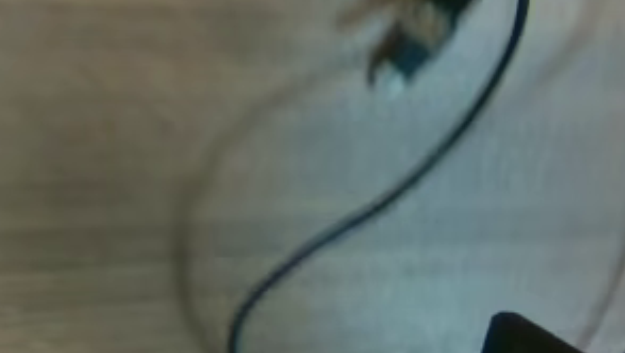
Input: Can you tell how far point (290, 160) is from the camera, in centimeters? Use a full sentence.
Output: The distance from the camera to point (290, 160) is 22.2 cm.
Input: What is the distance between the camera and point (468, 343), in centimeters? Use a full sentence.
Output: Measured from the camera, point (468, 343) is 28.5 cm away.
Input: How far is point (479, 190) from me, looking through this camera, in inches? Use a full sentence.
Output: The distance between the lens and point (479, 190) is 10.4 in.
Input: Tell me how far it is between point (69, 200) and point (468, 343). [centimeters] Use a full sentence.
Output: The distance of point (69, 200) from point (468, 343) is about 16.8 cm.
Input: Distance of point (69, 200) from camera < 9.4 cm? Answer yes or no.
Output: no
